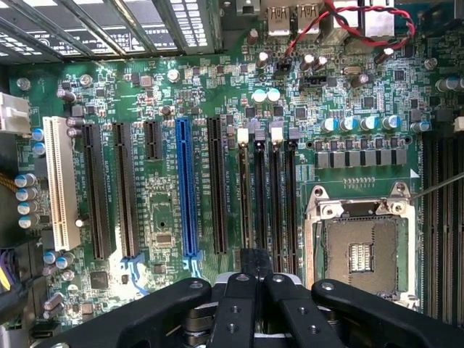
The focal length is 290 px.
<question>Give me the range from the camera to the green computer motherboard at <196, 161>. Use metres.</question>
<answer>~0.195 m.</answer>
